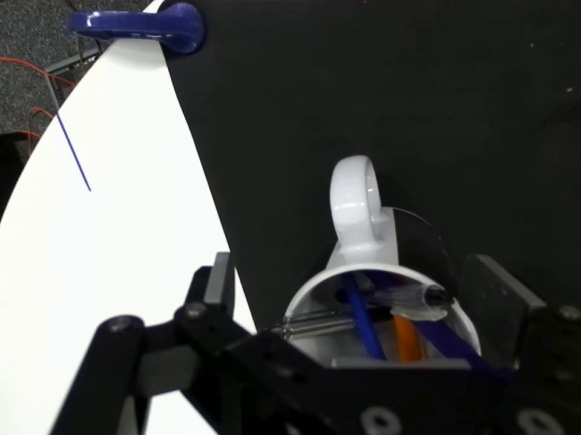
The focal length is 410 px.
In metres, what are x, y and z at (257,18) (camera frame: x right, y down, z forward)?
(-0.021, -0.124, 0.257)

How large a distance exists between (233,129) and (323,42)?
80 mm

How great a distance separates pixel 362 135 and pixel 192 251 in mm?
154

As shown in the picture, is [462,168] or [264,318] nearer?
[462,168]

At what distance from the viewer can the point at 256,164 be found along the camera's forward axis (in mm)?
284

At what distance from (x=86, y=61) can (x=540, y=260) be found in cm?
118.2

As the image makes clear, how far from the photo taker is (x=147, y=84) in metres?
0.287

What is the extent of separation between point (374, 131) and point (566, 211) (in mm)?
118

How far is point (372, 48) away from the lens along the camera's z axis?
247 millimetres

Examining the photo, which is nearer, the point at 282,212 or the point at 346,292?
the point at 346,292

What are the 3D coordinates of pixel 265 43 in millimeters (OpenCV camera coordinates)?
(-16, -110, 260)

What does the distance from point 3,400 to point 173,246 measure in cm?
30.3

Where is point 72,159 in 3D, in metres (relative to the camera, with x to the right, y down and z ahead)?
(-0.175, -0.046, 0.321)

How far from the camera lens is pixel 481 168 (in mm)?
253

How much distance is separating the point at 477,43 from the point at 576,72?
52 mm

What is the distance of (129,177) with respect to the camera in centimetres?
31.2

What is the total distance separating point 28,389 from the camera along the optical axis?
41.7cm

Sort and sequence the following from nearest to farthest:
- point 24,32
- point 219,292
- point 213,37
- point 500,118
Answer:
point 219,292
point 500,118
point 213,37
point 24,32

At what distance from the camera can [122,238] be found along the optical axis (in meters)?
0.331

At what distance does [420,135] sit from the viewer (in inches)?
10.03

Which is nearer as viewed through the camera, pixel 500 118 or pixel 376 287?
pixel 376 287

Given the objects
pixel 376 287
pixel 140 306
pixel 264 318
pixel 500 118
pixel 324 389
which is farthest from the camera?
pixel 140 306

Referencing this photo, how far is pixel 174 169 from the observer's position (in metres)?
0.301
